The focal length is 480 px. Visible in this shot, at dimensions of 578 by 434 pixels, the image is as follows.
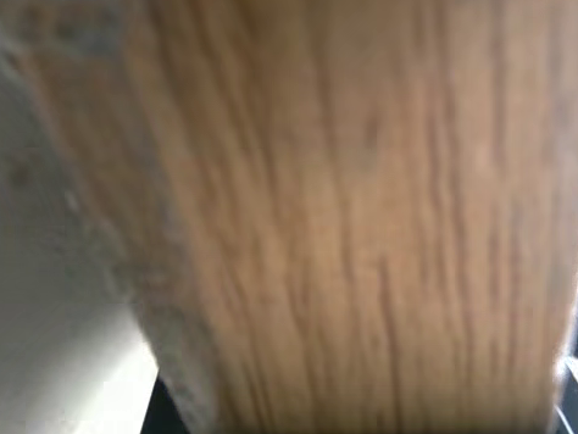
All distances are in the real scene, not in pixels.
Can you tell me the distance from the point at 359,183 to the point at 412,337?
0.72 inches

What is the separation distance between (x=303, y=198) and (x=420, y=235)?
1.1 cm

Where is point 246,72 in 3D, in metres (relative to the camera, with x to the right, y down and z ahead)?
(-0.003, -0.011, 0.035)

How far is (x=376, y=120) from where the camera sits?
0.04 m

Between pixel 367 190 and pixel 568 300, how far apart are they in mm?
24

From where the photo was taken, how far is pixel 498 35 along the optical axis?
0.108 ft

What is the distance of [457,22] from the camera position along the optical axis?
0.107ft

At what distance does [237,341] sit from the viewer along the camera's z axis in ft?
0.16

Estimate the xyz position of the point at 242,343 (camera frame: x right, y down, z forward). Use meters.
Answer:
(-0.005, 0.013, 0.049)

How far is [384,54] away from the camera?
0.112 feet

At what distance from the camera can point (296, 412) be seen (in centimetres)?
5.5

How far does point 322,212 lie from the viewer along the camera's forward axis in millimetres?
41

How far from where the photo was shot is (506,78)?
3.4cm

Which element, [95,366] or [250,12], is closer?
[250,12]

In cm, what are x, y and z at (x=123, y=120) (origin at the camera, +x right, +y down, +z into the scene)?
(-1.3, -0.8, 3.8)

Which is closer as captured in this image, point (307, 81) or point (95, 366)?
point (307, 81)

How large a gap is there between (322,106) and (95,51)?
17 millimetres

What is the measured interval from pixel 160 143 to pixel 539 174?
3.1 cm

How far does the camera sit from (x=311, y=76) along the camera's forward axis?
3.5 centimetres

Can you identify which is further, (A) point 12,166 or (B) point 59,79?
(A) point 12,166

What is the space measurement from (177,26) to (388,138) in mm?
18
